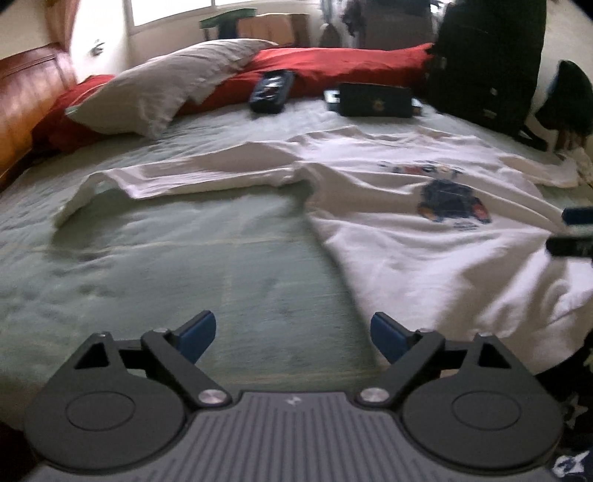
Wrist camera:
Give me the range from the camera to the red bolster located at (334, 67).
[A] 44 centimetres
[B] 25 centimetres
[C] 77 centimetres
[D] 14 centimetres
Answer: C
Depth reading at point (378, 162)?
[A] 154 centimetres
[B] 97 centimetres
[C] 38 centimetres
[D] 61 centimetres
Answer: C
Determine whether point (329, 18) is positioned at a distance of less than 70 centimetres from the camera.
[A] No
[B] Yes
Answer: A
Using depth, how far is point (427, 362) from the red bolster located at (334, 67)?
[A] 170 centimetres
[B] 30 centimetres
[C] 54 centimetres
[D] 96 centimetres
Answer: D
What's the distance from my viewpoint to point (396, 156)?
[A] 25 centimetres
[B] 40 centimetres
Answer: B
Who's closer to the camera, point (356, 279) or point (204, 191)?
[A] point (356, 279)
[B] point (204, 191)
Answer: A
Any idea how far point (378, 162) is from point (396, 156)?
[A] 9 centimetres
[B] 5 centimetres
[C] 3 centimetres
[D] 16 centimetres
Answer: B
